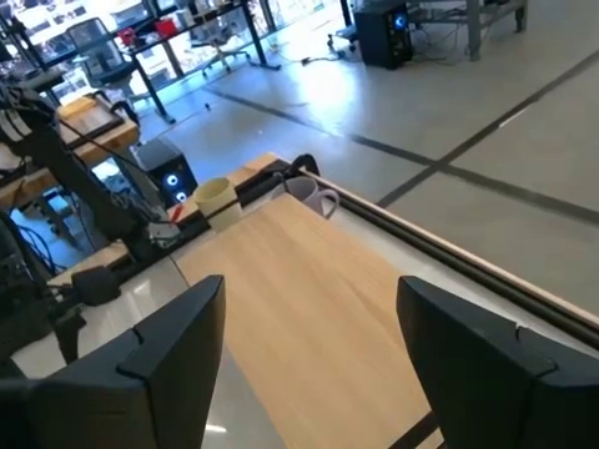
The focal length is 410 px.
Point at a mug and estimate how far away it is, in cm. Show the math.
Position in the image: (301, 186)
Edges: (280, 183), (338, 205)
Apparent size = √((338 - 280)² + (205 - 183)²) = 62 px
True size ≈ 11.3 cm
Depth = focal length · true size / apparent size = 410 · 11.3 / 62 = 74.7 cm
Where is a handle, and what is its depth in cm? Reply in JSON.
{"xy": [328, 193], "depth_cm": 72.9}
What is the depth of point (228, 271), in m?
0.52
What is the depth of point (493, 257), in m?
1.74
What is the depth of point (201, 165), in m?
3.43
